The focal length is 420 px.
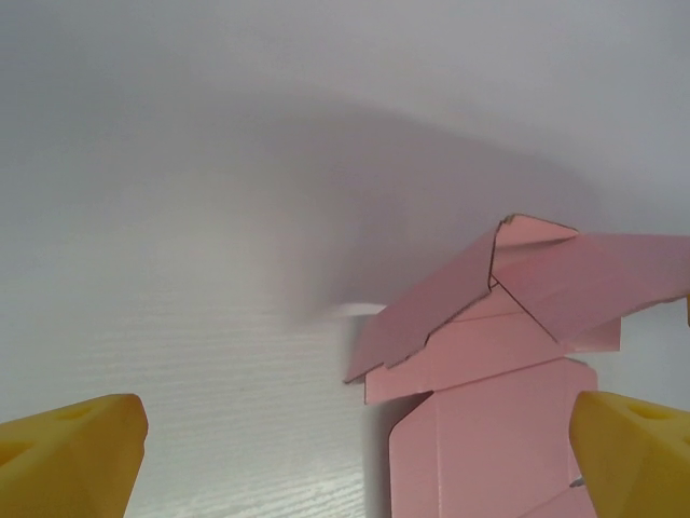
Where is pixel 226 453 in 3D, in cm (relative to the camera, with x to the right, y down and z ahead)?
(-5.4, 9.1, 19.8)

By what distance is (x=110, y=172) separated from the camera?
0.590 ft

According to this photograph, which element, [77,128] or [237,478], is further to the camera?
[237,478]

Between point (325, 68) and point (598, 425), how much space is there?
215 mm

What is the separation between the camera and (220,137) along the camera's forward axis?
0.670 feet

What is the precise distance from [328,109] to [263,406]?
16.1cm

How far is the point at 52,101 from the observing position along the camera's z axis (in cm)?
17.1

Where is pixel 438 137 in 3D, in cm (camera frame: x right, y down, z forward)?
(6.3, -7.9, 27.5)

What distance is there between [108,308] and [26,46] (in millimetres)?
109

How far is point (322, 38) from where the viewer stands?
23.6 centimetres

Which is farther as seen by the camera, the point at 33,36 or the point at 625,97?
the point at 625,97

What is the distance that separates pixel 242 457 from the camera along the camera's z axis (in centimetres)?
20.1

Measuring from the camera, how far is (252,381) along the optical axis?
0.21 meters

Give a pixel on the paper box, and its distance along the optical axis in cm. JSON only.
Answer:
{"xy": [507, 431], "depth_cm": 28.9}

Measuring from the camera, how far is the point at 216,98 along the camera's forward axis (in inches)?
8.03

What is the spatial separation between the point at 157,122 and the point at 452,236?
0.603 ft

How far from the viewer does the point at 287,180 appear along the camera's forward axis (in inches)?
8.67

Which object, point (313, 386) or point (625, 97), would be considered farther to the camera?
point (625, 97)
